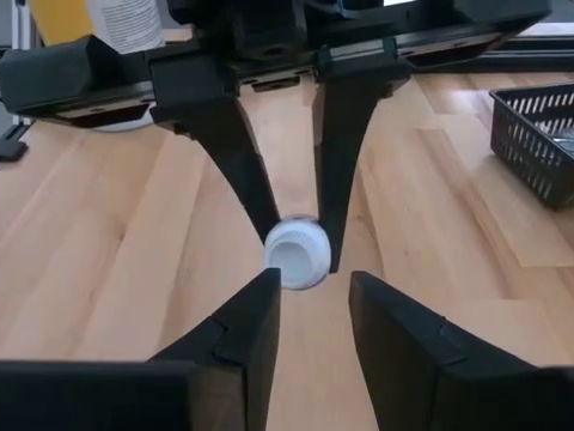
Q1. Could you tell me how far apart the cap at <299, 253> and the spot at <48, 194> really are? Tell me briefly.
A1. The Euclidean distance from the cap at <299, 253> to the spot at <48, 194> measures 0.28 m.

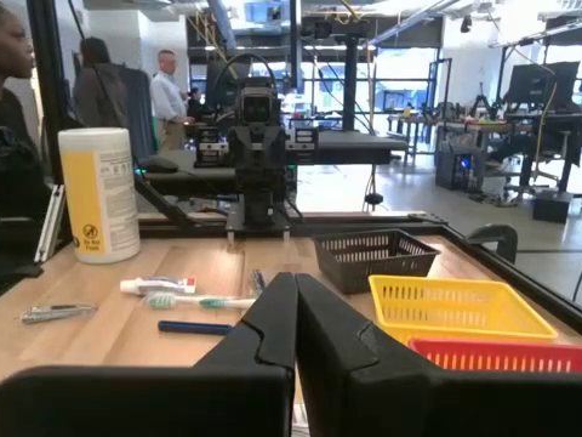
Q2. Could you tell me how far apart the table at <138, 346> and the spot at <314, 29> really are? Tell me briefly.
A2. The Euclidean distance from the table at <138, 346> to the spot at <314, 29> measures 1.22 m.

